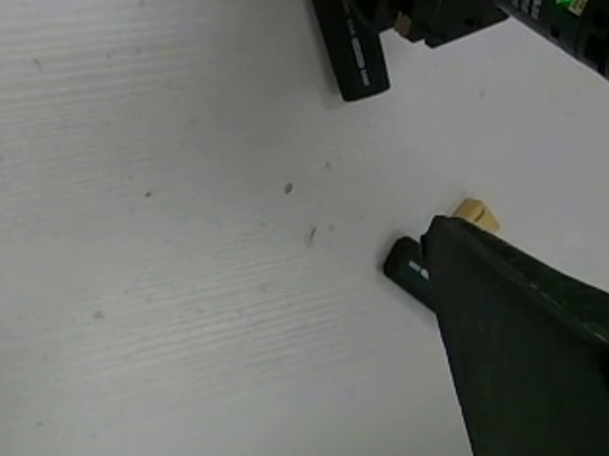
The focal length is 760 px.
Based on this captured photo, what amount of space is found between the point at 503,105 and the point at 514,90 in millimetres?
12

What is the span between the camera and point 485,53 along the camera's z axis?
16.33 inches

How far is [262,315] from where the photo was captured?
370 mm

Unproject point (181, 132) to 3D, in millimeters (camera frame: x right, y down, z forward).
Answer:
(-55, -42, 330)

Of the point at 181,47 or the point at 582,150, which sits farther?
the point at 582,150

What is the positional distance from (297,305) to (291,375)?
1.39 inches

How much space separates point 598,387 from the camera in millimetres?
87

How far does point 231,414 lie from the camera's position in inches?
14.58

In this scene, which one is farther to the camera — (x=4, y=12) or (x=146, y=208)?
(x=146, y=208)

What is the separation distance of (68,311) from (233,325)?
80 mm

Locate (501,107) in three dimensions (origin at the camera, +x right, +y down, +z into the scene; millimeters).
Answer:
(108, -67, 428)

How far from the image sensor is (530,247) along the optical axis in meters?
0.458

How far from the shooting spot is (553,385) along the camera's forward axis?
0.100 m

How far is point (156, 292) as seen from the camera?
337mm

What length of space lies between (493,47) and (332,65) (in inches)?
4.27

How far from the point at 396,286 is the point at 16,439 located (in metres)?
0.201

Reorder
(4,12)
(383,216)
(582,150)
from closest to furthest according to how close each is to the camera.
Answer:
(4,12), (383,216), (582,150)

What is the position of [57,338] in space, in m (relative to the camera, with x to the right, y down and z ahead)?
(-0.105, 0.046, 0.317)

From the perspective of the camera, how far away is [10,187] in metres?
0.295

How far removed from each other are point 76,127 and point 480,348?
0.734ft

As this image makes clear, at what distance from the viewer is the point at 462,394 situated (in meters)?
0.136

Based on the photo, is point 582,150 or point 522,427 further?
point 582,150

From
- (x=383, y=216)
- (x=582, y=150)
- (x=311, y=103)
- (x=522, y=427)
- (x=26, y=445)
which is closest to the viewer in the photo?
(x=522, y=427)
